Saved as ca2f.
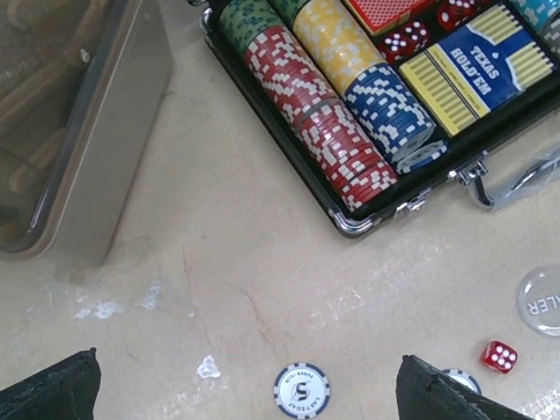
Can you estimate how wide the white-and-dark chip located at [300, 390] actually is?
0.04 m
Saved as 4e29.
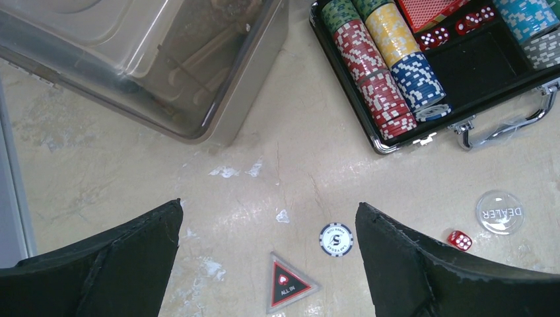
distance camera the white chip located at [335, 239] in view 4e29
0.34 m
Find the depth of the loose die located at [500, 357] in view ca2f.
0.34 m
